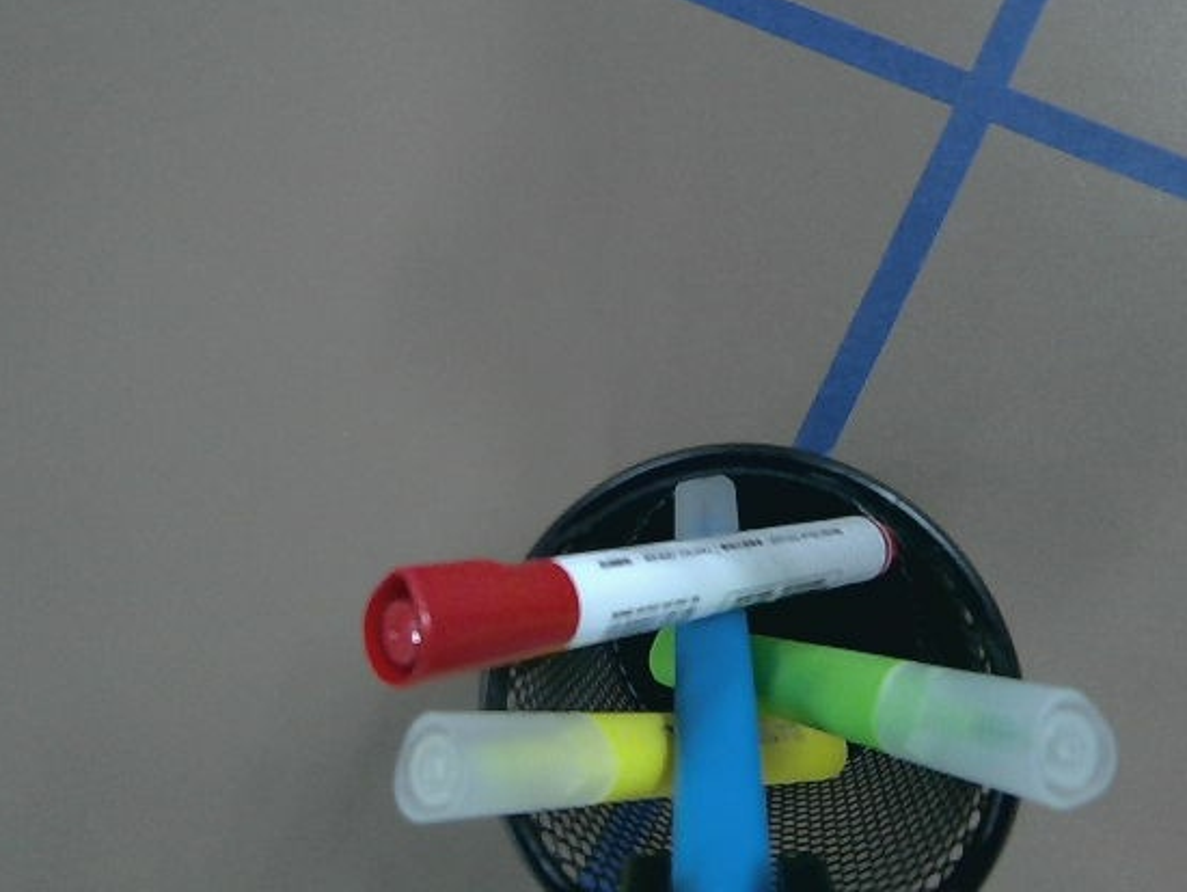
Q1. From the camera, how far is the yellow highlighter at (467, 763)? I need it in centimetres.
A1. 13.1 centimetres.

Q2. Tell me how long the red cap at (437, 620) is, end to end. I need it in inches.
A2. 1.1 inches.

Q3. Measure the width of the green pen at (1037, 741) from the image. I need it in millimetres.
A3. 13 millimetres.

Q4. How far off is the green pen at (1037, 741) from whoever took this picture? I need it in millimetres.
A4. 120 millimetres.

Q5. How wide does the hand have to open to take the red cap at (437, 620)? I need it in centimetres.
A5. 1.3 centimetres.

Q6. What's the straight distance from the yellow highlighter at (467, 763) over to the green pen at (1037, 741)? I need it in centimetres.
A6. 7.2 centimetres.

